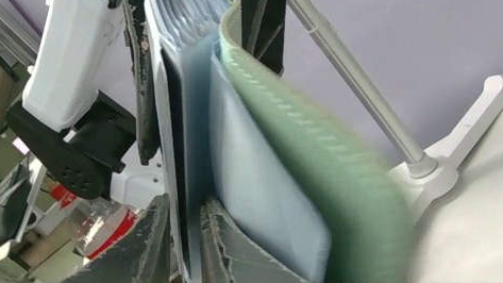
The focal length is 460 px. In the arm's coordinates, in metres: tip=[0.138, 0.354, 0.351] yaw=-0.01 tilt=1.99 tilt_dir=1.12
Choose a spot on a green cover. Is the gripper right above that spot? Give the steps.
Green cover: pixel (339, 172)
Spot straight below the gripper: below the image
Error right in the image: about 0.042 m
Error up in the image: about -0.048 m, after correcting for the viewing angle (in raw pixels, the point is above the landing spot)
Image right, in the arm's axes = (cos(yaw), sin(yaw)) = (cos(-0.01), sin(-0.01)) = (1.000, -0.010)
Image up, in the arm's axes = (-sin(yaw), cos(yaw)) = (0.010, 1.000)
Move = error right * image right + error up * image up = 0.042 * (1.000, -0.010) + (-0.048) * (0.010, 1.000) = (0.042, -0.048) m
Goal = tip + move = (0.138, 0.354) + (0.042, -0.048) = (0.180, 0.306) m
Distance to move = sqrt(0.042^2 + (-0.048)^2) = 0.064 m
Lined up (within 0.02 m)? 0.064 >= 0.02, so no
